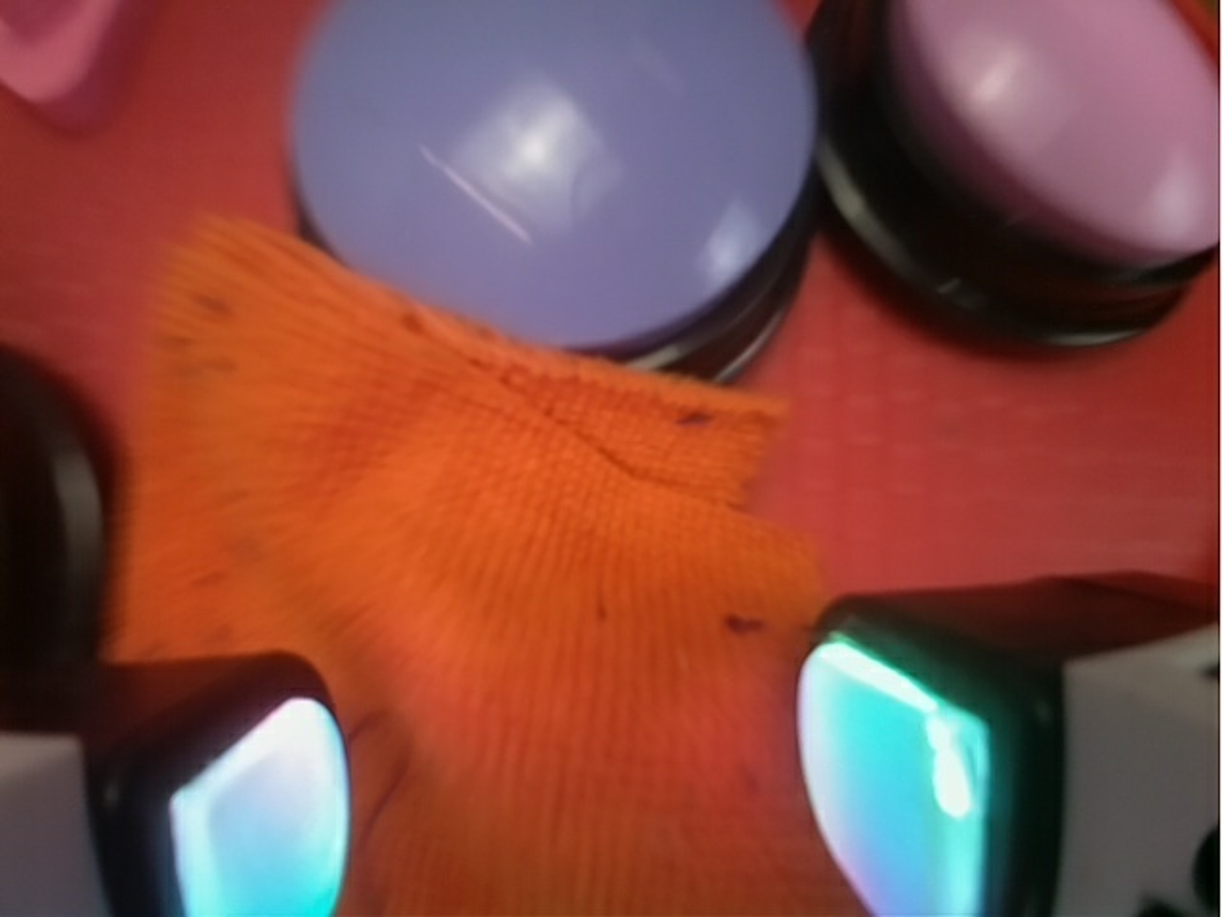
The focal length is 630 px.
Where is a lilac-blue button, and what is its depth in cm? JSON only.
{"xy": [556, 161], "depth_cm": 8.2}
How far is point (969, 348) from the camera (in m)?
0.11
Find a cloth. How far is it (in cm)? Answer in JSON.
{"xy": [518, 633], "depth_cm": 7.2}
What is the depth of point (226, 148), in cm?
11.8
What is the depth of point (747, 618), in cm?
7.5
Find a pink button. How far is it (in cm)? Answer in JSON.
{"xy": [1060, 115], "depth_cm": 8.2}
